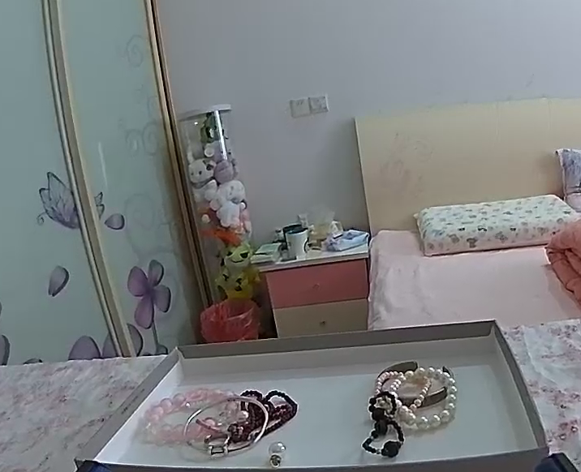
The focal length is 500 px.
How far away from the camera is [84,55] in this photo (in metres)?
1.714

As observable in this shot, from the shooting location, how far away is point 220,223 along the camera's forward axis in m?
2.271

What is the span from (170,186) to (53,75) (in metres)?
0.920

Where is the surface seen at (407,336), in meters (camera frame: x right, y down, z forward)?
(0.109, 0.092, 0.450)

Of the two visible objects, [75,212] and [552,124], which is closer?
[75,212]

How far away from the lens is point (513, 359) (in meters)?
0.353

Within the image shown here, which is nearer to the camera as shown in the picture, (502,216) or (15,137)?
(15,137)

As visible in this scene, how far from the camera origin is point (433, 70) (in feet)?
7.114

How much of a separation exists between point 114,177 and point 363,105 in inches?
45.29

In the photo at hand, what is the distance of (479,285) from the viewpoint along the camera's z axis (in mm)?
1446

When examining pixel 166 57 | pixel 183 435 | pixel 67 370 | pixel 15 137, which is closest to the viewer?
pixel 183 435

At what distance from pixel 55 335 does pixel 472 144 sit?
184.3 centimetres

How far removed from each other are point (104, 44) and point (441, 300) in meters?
1.626

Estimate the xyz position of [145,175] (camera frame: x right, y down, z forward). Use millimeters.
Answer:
(-625, -274, 2108)

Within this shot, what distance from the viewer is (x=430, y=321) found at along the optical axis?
1.273 metres

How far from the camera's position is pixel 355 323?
2.089 meters

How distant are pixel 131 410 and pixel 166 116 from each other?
2161 mm

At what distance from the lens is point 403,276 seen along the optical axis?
1659 mm

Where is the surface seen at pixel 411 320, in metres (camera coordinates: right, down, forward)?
(0.324, 0.223, 1.299)

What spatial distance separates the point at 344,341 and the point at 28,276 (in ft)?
3.933

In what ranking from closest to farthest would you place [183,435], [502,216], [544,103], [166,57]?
[183,435] < [502,216] < [544,103] < [166,57]

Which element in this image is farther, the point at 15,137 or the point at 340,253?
the point at 340,253

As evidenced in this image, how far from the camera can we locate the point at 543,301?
4.136 feet
